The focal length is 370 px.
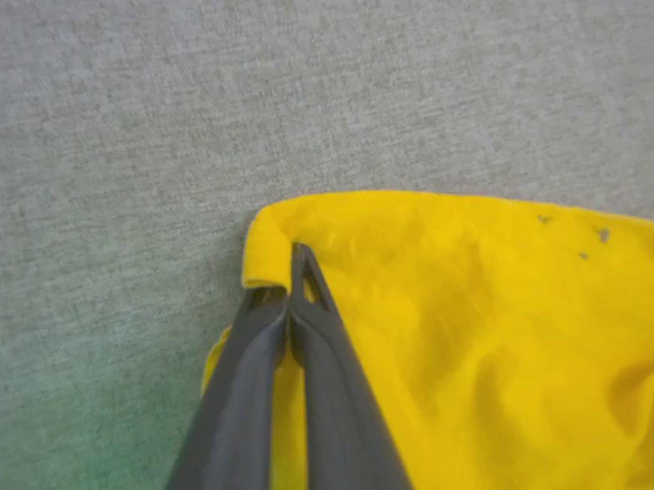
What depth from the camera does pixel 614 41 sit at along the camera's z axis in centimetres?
14.9

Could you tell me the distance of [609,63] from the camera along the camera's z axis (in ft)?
0.48

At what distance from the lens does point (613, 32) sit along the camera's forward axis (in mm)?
150

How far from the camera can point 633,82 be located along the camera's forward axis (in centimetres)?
14.9

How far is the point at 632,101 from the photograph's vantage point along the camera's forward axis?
14.7cm
